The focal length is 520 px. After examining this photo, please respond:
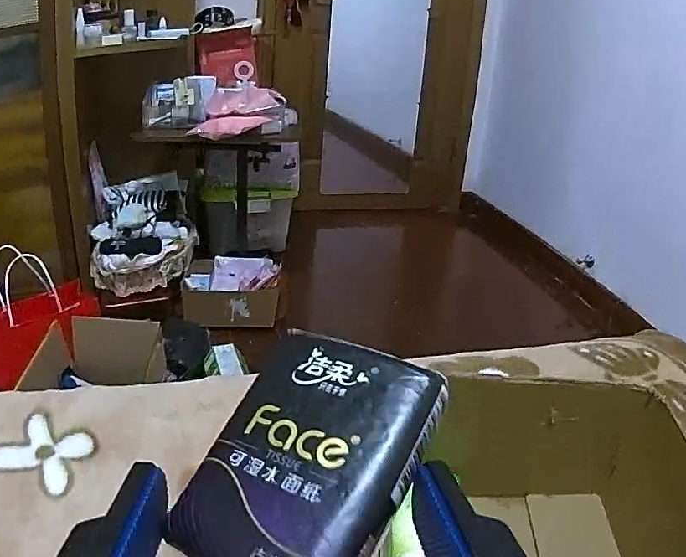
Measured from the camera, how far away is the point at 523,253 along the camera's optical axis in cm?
195.3

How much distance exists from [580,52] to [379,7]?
77.0 cm

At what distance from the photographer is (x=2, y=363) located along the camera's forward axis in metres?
0.72

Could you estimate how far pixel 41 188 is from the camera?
3.786ft

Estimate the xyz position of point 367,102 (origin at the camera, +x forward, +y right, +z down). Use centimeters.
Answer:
(200.9, 10.7, -71.2)

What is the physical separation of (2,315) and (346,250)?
1.25 m

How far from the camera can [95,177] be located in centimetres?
125.2

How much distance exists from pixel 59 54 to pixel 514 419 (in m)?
1.18

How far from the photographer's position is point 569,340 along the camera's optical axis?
149.6 centimetres

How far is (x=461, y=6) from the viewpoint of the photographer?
185.8cm

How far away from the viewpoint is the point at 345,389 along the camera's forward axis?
11.3 centimetres

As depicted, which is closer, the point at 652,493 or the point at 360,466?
the point at 360,466

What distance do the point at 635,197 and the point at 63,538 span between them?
163.7cm

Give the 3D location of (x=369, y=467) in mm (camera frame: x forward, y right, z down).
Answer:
(101, 6, 38)

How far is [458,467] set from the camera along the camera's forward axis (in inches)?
13.05

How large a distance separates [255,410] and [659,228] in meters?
1.57

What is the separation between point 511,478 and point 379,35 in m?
1.89

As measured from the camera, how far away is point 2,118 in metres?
1.06

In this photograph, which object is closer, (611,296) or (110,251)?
(110,251)

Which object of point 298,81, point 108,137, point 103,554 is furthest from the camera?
point 298,81

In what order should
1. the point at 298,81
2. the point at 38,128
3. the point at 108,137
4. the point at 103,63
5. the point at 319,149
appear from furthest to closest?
the point at 319,149 → the point at 298,81 → the point at 108,137 → the point at 103,63 → the point at 38,128

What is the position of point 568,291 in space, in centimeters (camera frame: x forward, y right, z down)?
(171.3, 80.0, 3.0)
